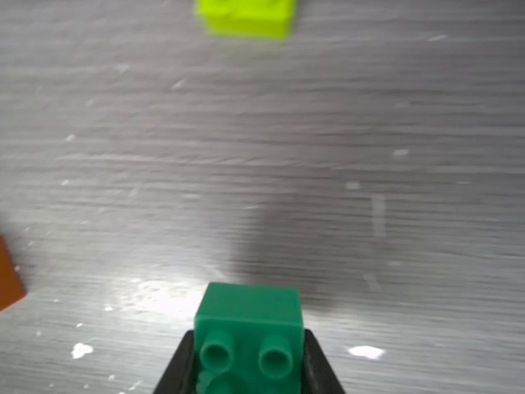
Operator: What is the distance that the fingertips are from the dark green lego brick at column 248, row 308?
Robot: 2.4 cm.
